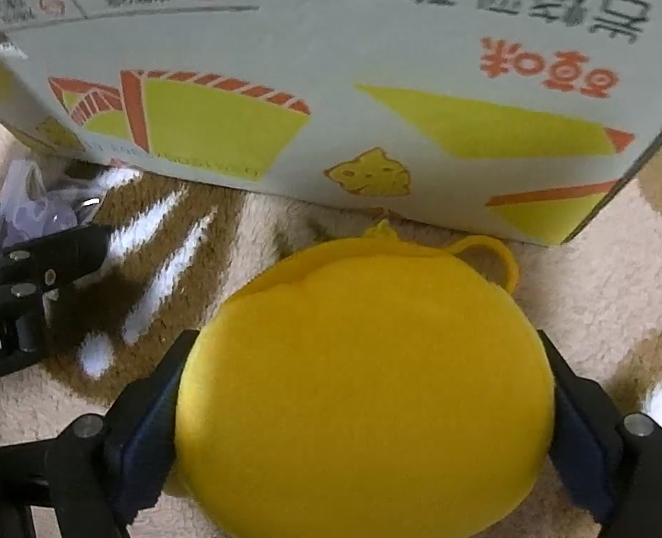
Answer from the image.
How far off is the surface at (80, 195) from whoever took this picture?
16.2 centimeters.
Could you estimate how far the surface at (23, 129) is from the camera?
Looks like 14.3 centimeters.
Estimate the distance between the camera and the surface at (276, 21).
6.5 centimeters, roughly.
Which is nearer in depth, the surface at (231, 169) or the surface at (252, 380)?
The surface at (252, 380) is in front.
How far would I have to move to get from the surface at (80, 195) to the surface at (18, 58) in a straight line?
My estimate is 7.9 centimeters.
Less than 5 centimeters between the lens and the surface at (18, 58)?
no
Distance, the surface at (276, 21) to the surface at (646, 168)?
About 14.4 centimeters apart.
